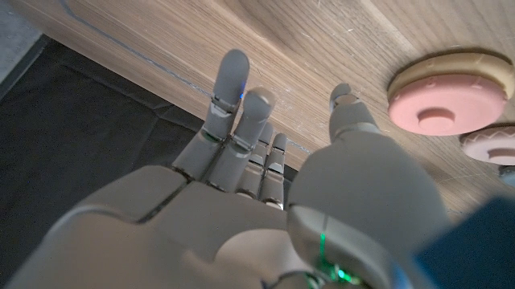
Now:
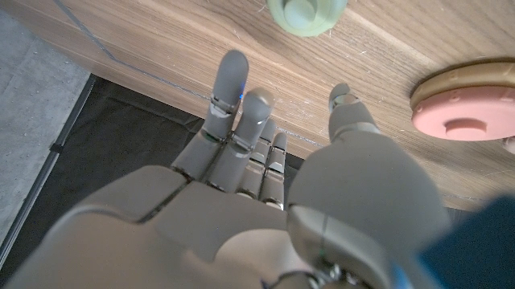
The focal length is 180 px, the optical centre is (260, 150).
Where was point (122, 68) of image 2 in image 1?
[83, 29]
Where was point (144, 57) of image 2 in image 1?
[110, 15]
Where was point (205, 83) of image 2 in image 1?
[181, 58]
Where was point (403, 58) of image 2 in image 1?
[387, 41]
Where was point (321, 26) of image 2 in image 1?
out of view
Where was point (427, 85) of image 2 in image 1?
[405, 73]
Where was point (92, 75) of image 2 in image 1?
[44, 35]
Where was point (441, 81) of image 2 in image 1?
[419, 68]
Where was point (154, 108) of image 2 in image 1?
[119, 86]
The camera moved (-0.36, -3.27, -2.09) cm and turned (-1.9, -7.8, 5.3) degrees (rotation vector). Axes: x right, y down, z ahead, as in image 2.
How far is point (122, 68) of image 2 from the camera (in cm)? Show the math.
Match in image 1: (83, 29)
Lens distortion: small, but non-square pixels can throw off triangulation
Depth ≈ 47.5 cm
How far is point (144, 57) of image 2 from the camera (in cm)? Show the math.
Match in image 1: (110, 15)
Lens distortion: small, but non-square pixels can throw off triangulation
Depth ≈ 36.6 cm
